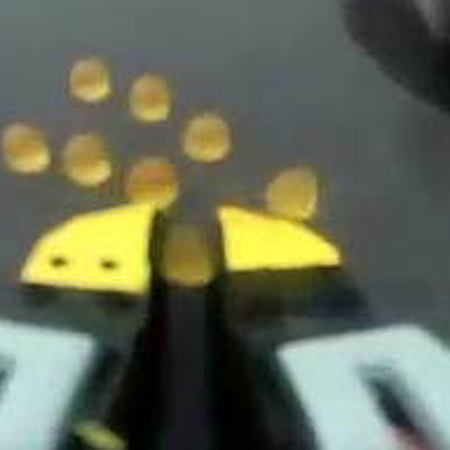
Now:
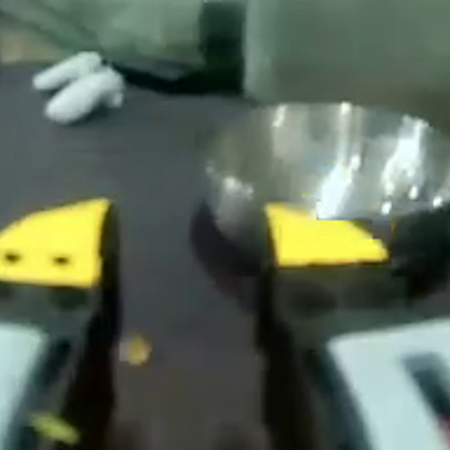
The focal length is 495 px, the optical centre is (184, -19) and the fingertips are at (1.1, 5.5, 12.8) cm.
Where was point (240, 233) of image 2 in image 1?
[430, 6]
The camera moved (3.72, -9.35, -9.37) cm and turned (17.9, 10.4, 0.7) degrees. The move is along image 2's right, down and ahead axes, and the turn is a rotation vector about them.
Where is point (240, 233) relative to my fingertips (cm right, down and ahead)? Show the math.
In image 1: (430, 6)
Lens distortion: too large to triangulate
Estimated depth ≈ 27.3 cm
Right of the camera ≈ 3.4 cm
Down from the camera ≈ 15.4 cm
From the fingertips = (right, down, depth) − fingertips = (3.4, 15.4, 27.3) − (1.1, 5.5, 12.8) = (2.3, 9.9, 14.5) cm
Is that point where the fingertips would close? no
